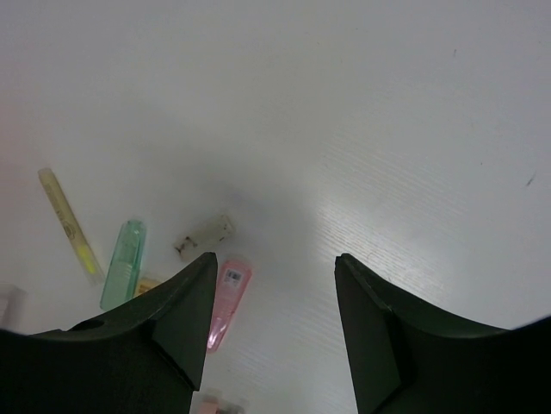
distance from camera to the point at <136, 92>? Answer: 31.2 centimeters
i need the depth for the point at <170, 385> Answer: 8.5 centimeters
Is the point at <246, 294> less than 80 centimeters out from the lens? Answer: yes
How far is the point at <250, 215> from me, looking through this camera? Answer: 30.6 centimeters
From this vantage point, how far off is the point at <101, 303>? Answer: 30.4 centimeters
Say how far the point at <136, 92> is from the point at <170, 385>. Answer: 29.4 centimeters
